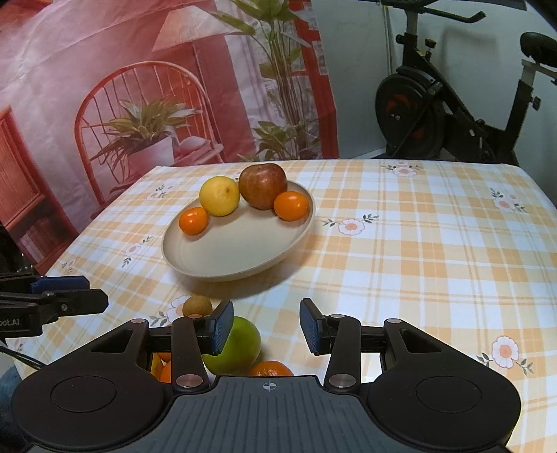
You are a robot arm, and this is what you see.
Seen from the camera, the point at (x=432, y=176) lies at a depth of 33.7 centimetres.
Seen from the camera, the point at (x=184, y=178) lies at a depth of 53.5 centimetres.
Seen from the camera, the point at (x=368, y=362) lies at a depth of 17.1 centimetres.
